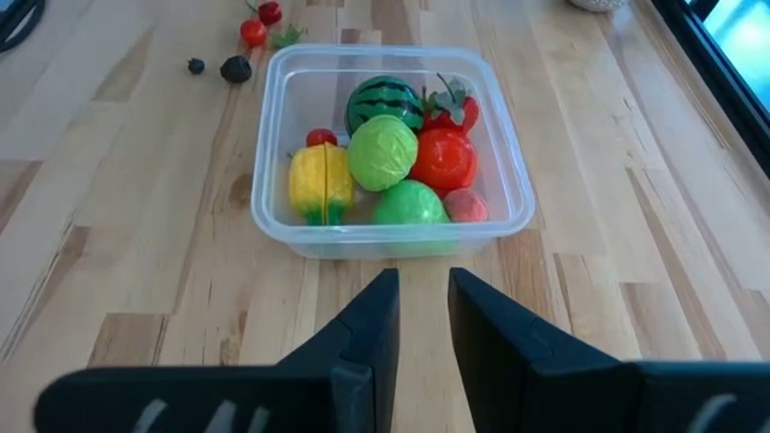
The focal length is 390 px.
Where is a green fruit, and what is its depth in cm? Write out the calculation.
Position in the image: (383, 142)
Endpoints: (355, 179), (407, 127)
Size in pixels = √((407 - 355)² + (179 - 127)²) = 74 px
Real size ≈ 4.9 cm
Depth = focal length × real size / size in pixels = 390 × 4.9 / 74 = 25.8 cm
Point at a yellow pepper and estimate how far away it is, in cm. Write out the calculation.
Position in the image: (319, 175)
Endpoints: (289, 184), (351, 184)
Size in pixels = 351 - 289 = 62 px
Real size ≈ 4.3 cm
Depth = focal length × real size / size in pixels = 390 × 4.3 / 62 = 27.0 cm
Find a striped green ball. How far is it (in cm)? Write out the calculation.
Position in the image: (383, 95)
Endpoints: (347, 105), (420, 104)
Size in pixels = √((420 - 347)² + (105 - 104)²) = 73 px
Real size ≈ 5.6 cm
Depth = focal length × real size / size in pixels = 390 × 5.6 / 73 = 29.9 cm
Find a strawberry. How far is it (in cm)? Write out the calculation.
Position in the image: (450, 107)
Endpoints: (424, 103), (477, 103)
Size in pixels = 477 - 424 = 53 px
Real size ≈ 4.2 cm
Depth = focal length × real size / size in pixels = 390 × 4.2 / 53 = 30.9 cm
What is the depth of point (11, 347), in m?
0.23
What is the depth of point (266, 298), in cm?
26.5
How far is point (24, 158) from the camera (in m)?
0.31
